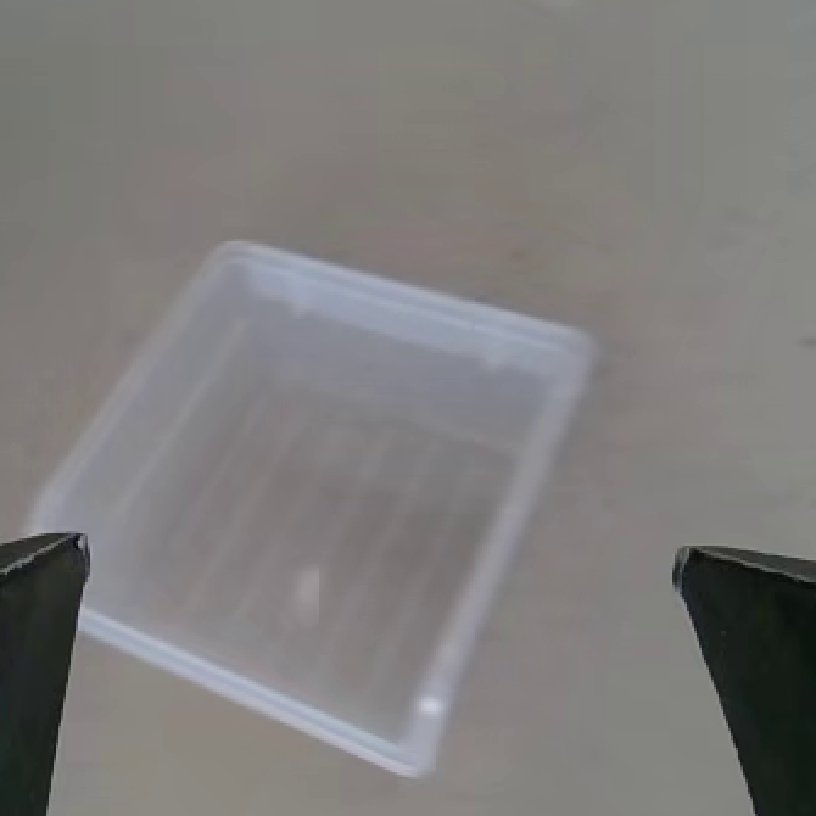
need width of the box located at (320,512)
1) 19.1 centimetres
2) 43.9 centimetres
3) 28.9 centimetres
4) 12.6 centimetres
4
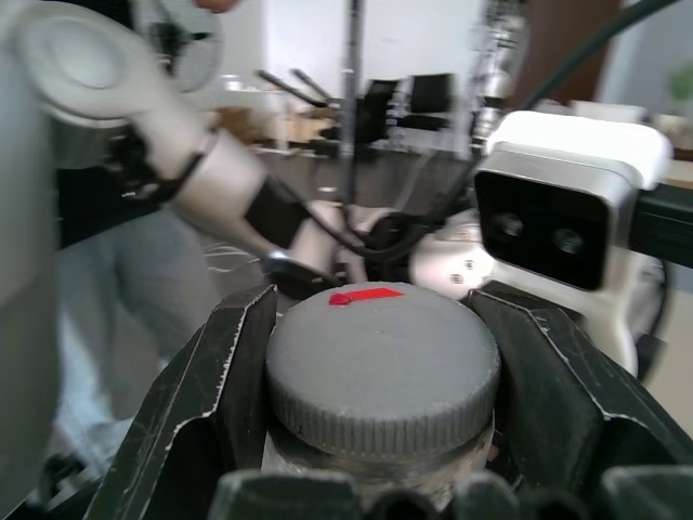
need width of the lid located at (381,356)
1) 4.1 centimetres
2) 2.7 centimetres
1
